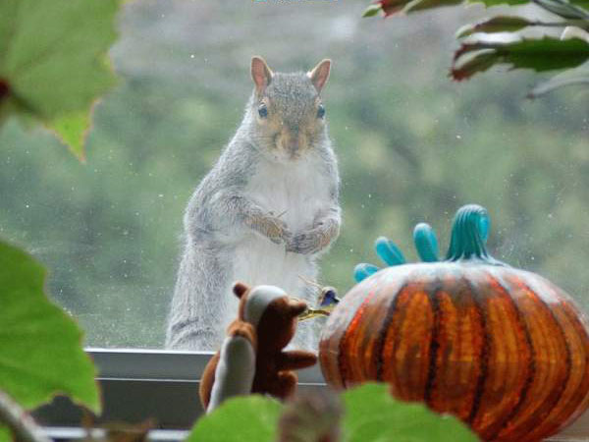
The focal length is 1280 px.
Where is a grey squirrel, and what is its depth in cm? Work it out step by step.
Position in the image: (260, 210)
Opposite edges: (203, 350), (321, 61)
Apparent size = √((321 - 203)² + (350 - 61)²) = 312 px
Physical size ≈ 24.0 cm
Distance = focal length · physical size / apparent size = 1280 · 24.0 / 312 = 98.5 cm
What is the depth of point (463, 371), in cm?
68.4
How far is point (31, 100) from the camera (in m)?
0.399
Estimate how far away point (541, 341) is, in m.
0.696
